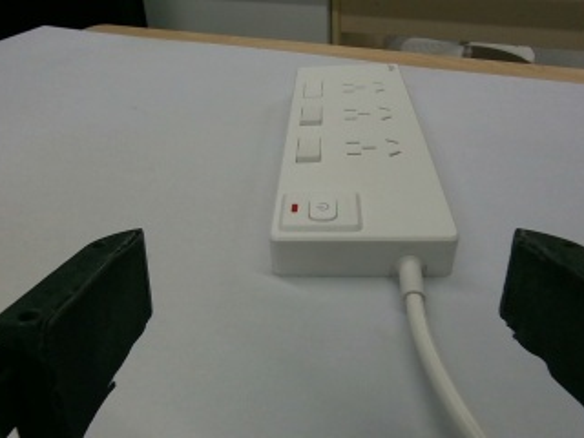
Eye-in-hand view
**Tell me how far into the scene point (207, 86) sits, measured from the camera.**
388 millimetres

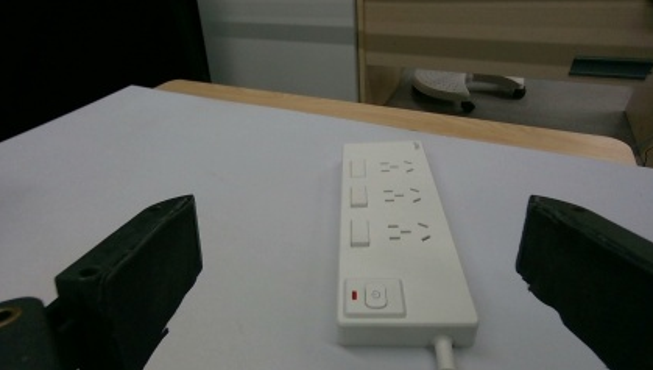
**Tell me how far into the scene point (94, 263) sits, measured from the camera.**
61 millimetres

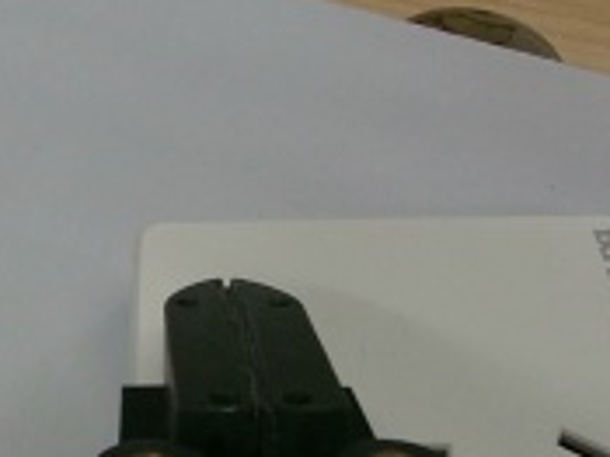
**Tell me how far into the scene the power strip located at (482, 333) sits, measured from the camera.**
123 millimetres

